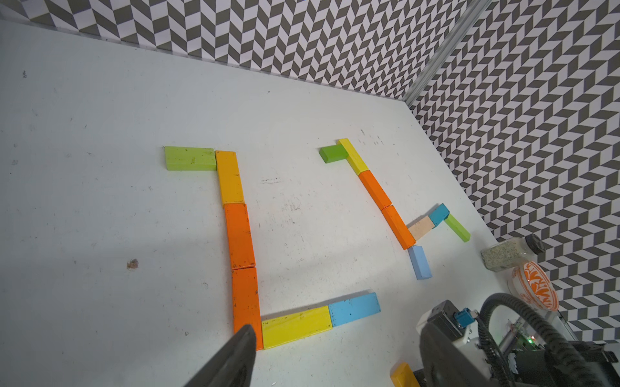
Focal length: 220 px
can u tell if the small blue block at x=416, y=252 is left or right of gripper
Reply in plain English.
Answer:
I'm going with right.
Is the orange block at x=246, y=309 right of the gripper or left of it? Reply in plain English.
Answer:
Going by the photo, left.
What's the remaining forward stroke to the orange block at x=246, y=309 (cm)? Reply in plain English.
Answer:
11.3 centimetres.
